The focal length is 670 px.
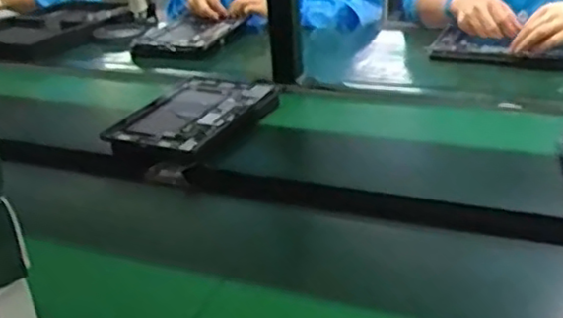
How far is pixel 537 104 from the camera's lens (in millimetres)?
1013

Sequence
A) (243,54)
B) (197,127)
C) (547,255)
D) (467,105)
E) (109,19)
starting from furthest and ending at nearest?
(109,19), (243,54), (467,105), (197,127), (547,255)

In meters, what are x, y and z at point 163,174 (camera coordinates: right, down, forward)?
(-0.155, 0.020, 0.880)

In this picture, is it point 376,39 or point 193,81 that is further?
point 376,39

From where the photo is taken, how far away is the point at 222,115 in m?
0.992

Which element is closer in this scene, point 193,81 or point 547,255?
point 547,255

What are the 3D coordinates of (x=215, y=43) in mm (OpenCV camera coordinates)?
(-132, -230, 1346)

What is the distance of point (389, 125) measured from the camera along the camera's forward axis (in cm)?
106.8

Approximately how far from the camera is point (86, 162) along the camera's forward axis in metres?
0.931

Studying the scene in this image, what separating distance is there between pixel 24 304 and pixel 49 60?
92.0 cm

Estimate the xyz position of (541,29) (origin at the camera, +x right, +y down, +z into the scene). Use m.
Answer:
(0.434, -0.216, 1.128)

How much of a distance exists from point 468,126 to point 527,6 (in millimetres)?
434

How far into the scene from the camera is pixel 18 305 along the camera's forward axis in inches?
22.25

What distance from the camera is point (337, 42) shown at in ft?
4.920

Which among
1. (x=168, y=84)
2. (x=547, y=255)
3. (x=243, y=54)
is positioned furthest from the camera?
(x=243, y=54)

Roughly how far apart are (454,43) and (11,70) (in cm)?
85.0

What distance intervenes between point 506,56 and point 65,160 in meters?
0.745

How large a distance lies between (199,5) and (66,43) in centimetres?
29.5

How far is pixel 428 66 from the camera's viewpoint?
122.9 centimetres

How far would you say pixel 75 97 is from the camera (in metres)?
1.288

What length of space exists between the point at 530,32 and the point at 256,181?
0.593 metres

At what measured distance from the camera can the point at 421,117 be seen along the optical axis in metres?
1.069

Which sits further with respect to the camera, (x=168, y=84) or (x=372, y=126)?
(x=168, y=84)
